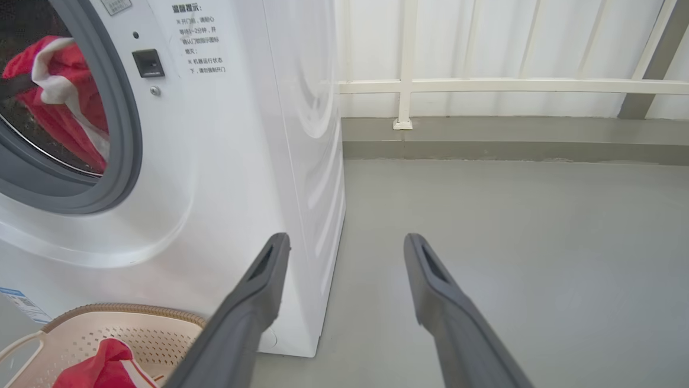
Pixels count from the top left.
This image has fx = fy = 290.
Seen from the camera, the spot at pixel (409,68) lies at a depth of 108 centimeters.
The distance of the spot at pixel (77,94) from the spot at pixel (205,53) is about 19 centimeters.
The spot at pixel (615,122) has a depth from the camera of 114 centimeters.
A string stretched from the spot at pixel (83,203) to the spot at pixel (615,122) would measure 162 centimeters.
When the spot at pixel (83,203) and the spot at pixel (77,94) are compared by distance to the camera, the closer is the spot at pixel (77,94).
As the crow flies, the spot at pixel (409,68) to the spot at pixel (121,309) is 108 centimeters.
